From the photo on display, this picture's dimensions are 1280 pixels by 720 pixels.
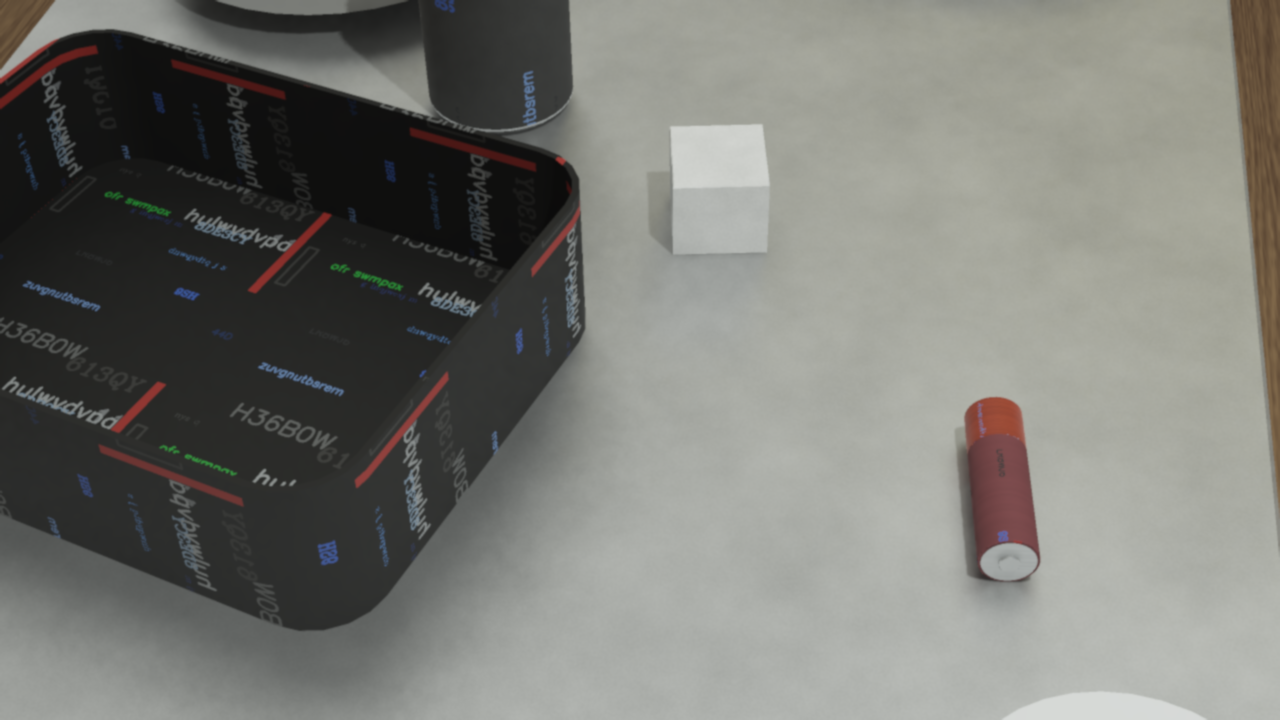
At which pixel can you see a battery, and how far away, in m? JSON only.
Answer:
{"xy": [1001, 490], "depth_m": 0.624}

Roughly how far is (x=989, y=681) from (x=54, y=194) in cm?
44.8

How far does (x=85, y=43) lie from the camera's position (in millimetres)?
761

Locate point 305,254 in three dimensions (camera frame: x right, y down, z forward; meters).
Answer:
(-0.138, -0.044, 0.752)

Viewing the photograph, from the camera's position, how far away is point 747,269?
29.33 inches

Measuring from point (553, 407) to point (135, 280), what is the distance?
0.616 ft

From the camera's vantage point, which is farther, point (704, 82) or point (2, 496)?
point (704, 82)

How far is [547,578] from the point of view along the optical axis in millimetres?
625

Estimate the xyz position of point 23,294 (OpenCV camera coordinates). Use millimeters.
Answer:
(-249, -26, 735)

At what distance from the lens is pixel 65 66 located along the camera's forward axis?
0.762 meters

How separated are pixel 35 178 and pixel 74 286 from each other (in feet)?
0.199

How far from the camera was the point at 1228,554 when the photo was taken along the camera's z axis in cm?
62.8

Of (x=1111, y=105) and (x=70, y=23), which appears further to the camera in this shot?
(x=70, y=23)

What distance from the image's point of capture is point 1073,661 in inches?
23.45

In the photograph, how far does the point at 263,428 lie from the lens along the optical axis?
0.677m

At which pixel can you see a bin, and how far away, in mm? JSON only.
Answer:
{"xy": [263, 319], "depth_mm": 722}

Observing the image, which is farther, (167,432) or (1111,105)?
(1111,105)

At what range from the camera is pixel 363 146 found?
73.5 cm

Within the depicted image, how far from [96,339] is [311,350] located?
0.086 m
